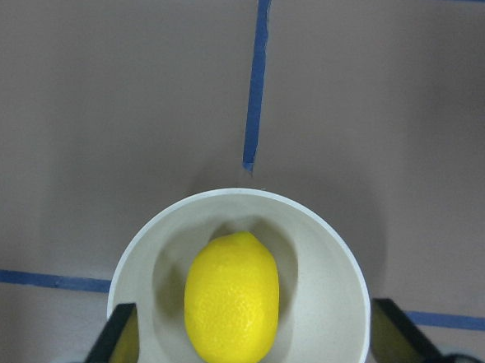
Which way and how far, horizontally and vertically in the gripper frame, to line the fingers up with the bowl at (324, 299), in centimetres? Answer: 5.6 centimetres to the right; 3.8 centimetres down
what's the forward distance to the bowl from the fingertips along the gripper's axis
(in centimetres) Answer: 9.2 centimetres
